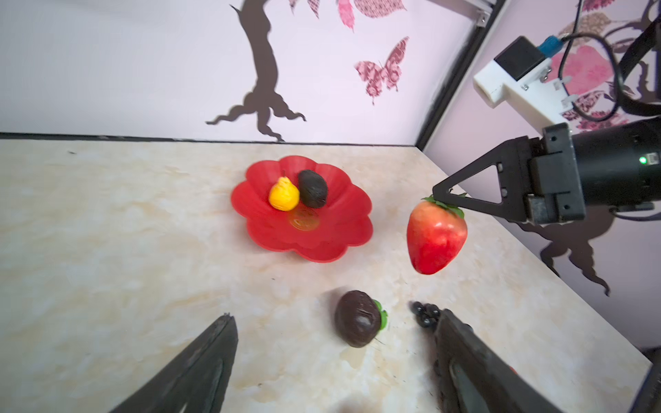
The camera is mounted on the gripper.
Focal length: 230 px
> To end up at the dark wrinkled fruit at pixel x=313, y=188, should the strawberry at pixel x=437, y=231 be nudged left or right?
left
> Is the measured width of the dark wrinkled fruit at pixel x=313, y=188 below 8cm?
Yes
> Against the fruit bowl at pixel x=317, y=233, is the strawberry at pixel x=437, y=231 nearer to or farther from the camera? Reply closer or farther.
closer
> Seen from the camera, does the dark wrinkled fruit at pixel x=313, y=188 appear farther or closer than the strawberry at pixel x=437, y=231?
farther
